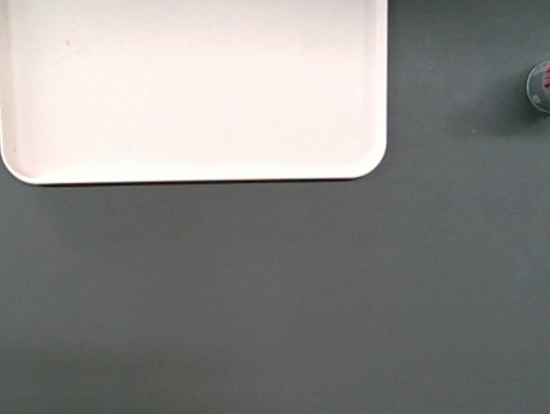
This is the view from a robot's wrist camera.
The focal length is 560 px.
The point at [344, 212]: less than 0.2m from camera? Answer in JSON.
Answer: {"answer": false}
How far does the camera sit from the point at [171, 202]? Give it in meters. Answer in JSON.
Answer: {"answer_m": 0.549}
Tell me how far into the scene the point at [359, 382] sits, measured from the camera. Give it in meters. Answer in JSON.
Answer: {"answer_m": 0.560}
